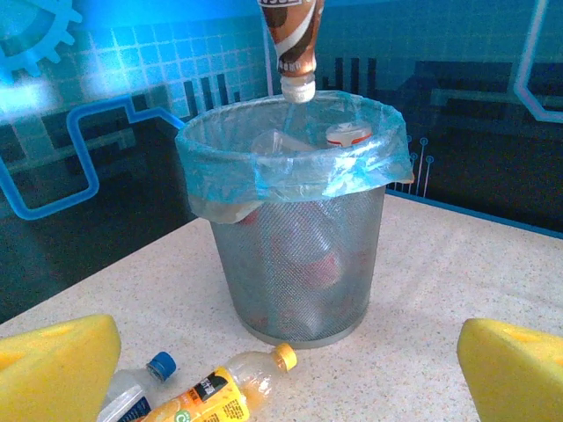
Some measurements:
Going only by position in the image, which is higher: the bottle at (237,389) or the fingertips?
The fingertips.
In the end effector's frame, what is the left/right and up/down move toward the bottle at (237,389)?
Left 50 mm and down 257 mm.
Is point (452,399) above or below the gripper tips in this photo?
Below.
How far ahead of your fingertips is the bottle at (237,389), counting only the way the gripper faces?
Around 165 mm.
